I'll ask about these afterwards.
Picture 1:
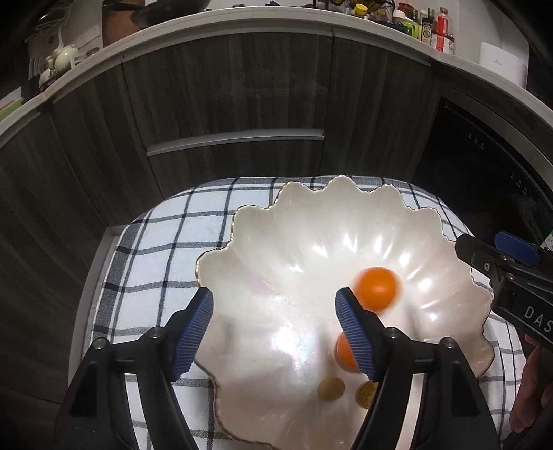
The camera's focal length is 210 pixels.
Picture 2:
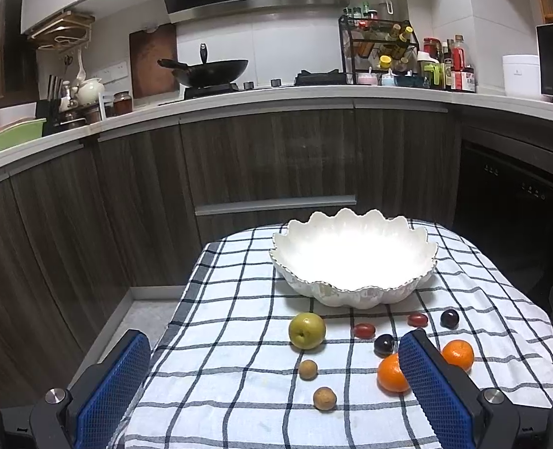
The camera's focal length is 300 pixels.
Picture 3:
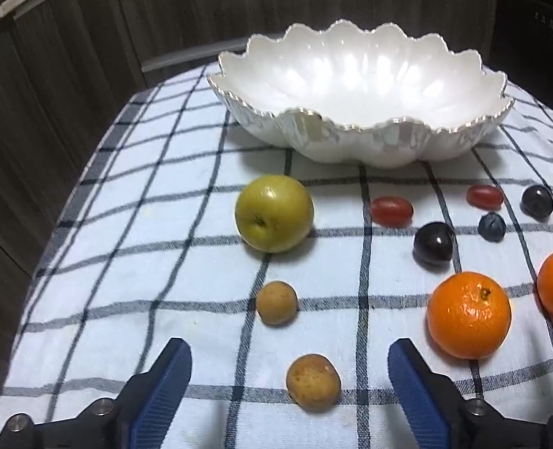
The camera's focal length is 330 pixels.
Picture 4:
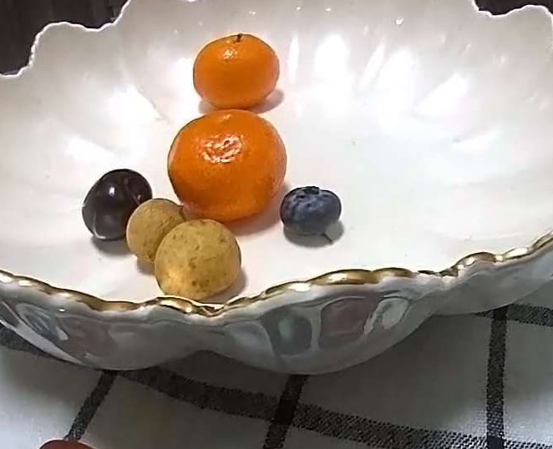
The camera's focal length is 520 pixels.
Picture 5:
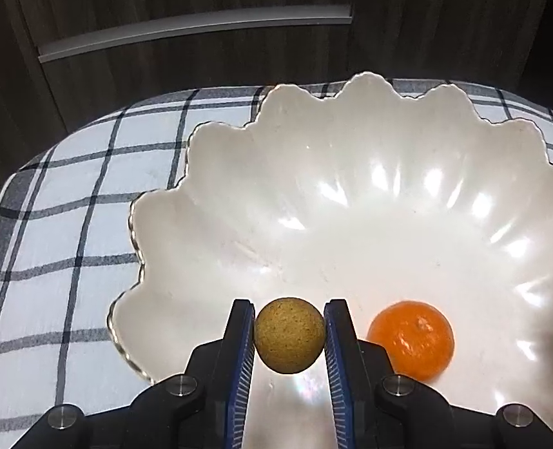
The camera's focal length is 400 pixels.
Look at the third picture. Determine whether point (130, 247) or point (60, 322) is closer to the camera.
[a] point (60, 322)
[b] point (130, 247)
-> [a]
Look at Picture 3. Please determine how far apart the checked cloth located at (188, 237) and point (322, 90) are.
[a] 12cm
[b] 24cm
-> [b]
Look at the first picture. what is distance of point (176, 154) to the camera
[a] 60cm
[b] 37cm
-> [a]
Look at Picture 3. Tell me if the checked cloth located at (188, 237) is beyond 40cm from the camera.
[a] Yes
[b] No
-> [b]
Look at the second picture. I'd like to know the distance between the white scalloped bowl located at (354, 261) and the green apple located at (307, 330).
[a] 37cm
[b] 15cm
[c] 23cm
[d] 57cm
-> [c]
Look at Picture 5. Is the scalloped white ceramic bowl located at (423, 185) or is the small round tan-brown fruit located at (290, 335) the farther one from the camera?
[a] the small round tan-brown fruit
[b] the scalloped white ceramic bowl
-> [b]
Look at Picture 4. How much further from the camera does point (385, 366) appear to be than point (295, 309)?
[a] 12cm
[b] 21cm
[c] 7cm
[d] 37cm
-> [c]
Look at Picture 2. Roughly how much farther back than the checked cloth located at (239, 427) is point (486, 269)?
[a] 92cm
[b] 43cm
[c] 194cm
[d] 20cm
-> [d]
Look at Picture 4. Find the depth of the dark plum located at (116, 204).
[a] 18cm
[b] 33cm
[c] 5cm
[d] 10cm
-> [a]
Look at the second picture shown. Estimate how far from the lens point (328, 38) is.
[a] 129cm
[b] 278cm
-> [a]
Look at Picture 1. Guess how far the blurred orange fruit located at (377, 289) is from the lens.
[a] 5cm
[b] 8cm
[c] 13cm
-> [c]
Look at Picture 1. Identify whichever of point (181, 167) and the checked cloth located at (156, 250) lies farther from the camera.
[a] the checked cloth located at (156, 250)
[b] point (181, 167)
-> [b]
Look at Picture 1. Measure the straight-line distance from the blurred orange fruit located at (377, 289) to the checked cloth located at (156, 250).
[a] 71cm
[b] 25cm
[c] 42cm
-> [b]
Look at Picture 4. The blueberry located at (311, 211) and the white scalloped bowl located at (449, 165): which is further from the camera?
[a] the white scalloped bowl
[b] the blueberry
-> [a]
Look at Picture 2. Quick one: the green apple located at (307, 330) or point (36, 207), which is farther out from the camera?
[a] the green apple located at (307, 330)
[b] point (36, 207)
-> [b]
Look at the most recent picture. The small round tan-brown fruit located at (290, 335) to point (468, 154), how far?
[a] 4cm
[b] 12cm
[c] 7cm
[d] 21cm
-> [d]
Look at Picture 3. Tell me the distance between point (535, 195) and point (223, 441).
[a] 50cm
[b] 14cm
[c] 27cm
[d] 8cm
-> [c]
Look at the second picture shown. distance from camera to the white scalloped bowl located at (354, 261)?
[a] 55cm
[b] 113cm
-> [a]
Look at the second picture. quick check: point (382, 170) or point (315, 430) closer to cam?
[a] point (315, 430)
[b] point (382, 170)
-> [a]
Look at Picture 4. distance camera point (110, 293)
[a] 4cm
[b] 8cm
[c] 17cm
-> [c]
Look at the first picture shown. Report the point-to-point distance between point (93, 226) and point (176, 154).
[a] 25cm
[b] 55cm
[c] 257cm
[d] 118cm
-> [b]
